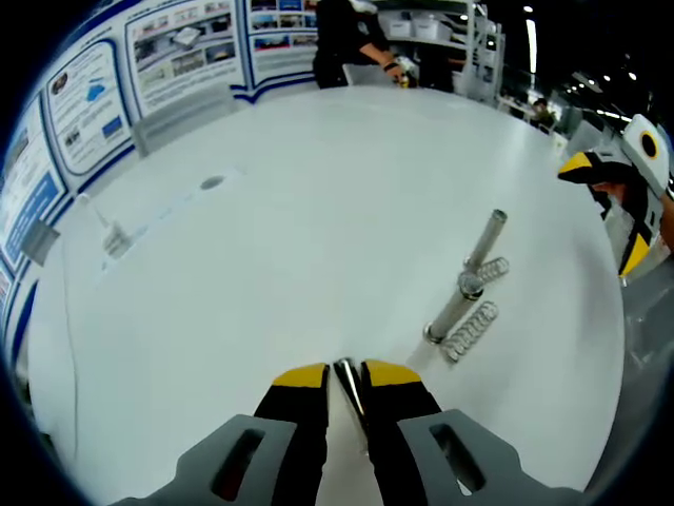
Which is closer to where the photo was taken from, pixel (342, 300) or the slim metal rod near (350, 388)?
The slim metal rod near (350, 388) is closer.
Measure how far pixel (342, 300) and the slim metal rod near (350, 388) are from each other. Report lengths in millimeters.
About 61 millimeters apart.
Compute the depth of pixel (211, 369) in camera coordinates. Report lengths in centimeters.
11.8 centimeters.
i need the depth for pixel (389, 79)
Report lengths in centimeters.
107.6 centimeters or so.
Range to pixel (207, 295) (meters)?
It's about 0.156 meters away.
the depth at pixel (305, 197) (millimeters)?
I'd estimate 231 millimeters.
